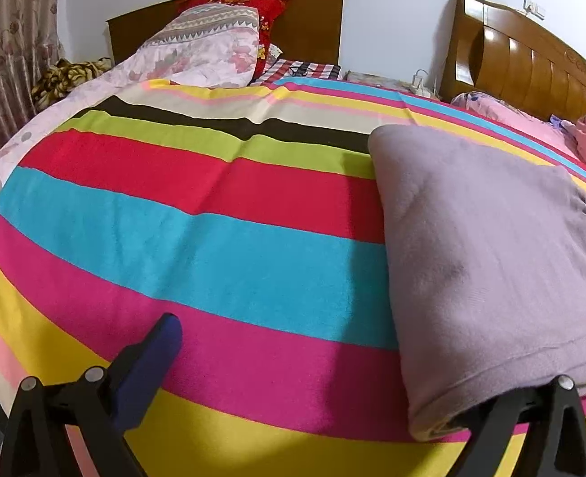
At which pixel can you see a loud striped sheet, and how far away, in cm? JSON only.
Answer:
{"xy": [191, 235], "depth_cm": 15.4}

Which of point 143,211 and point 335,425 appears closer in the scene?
point 335,425

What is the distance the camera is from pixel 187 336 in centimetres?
11.2

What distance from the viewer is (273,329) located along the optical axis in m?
0.117

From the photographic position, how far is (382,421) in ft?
0.288

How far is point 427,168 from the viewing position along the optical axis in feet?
0.432

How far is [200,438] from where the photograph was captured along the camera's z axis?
8.1cm

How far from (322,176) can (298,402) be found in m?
0.154

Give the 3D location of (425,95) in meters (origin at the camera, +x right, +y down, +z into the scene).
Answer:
(0.631, -0.685, 1.091)

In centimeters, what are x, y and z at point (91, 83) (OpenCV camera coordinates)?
(-85.4, -65.2, 80.2)

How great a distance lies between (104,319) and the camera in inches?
4.49

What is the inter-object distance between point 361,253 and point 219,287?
0.078 m

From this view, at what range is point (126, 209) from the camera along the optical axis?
6.46 inches

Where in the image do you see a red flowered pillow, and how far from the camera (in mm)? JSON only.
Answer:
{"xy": [263, 14], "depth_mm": 965}

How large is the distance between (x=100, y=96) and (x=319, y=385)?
1.177 m

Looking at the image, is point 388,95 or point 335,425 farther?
point 388,95

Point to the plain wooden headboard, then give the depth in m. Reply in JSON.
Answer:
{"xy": [308, 19], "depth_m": 1.098}

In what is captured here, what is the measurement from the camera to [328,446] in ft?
0.269

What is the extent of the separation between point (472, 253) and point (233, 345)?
103 millimetres

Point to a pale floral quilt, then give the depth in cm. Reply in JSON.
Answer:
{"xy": [191, 46], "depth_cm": 87.4}

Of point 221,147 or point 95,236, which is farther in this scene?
point 221,147
